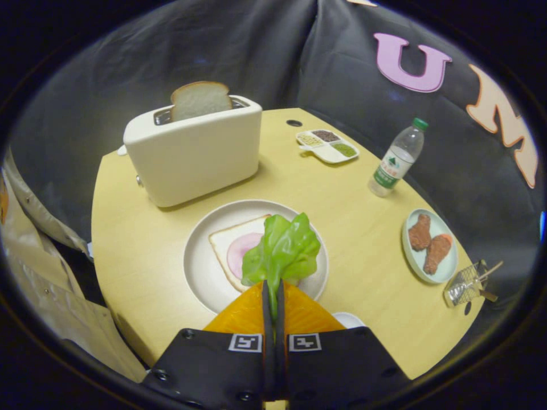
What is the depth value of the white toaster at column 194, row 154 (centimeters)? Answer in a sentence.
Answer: The white toaster at column 194, row 154 has a depth from the camera of 24.3 cm.
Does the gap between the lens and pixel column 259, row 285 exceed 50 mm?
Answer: Yes
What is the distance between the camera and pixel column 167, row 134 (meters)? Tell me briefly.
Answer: Pixel column 167, row 134 sits 0.190 m from the camera.
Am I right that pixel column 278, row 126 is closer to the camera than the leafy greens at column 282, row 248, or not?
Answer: No
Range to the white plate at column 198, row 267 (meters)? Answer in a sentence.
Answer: The white plate at column 198, row 267 appears at a camera distance of 0.232 m.
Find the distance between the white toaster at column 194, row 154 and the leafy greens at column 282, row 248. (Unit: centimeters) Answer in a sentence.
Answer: The leafy greens at column 282, row 248 lies at a distance from the white toaster at column 194, row 154 of about 19.9 cm.
